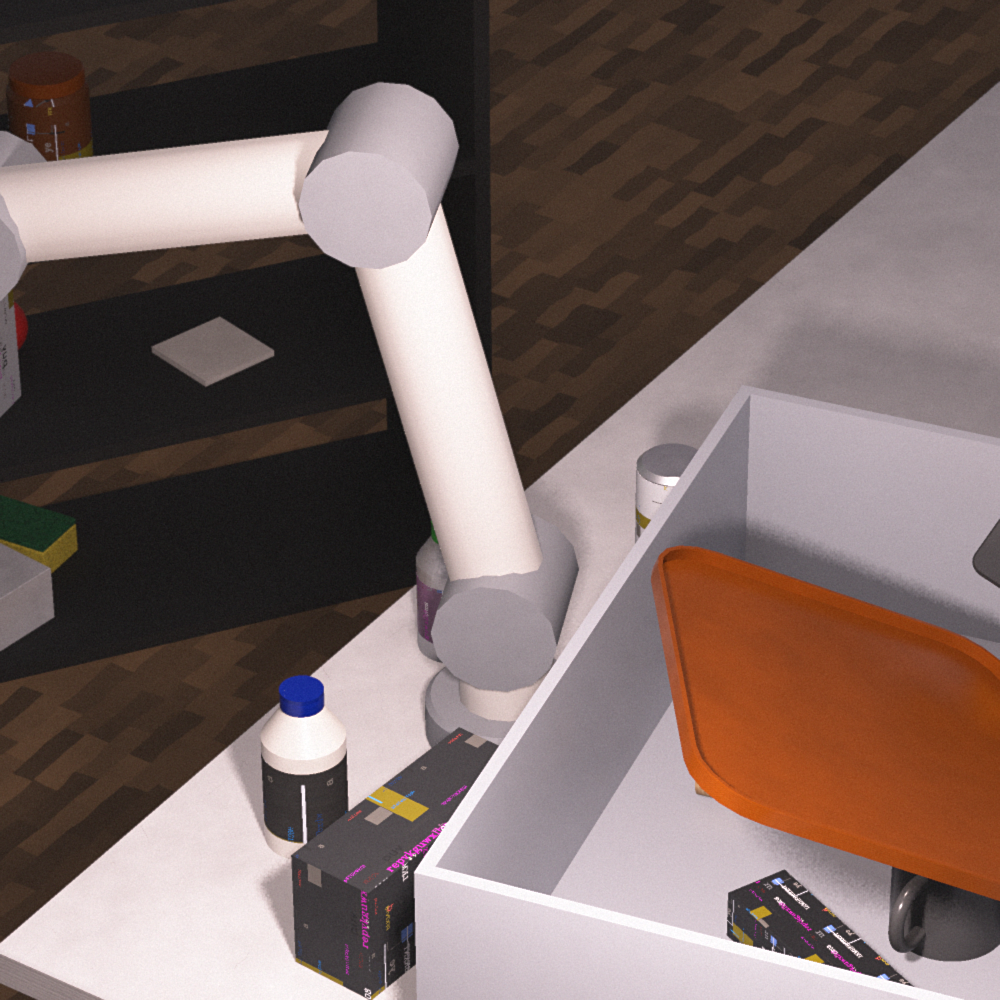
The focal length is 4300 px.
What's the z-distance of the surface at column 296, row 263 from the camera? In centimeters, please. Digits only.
430
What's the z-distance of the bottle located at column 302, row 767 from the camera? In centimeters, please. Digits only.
286
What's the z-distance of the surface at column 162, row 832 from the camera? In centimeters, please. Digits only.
293
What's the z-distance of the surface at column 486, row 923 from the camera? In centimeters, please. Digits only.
262
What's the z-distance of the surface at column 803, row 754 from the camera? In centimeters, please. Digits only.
269
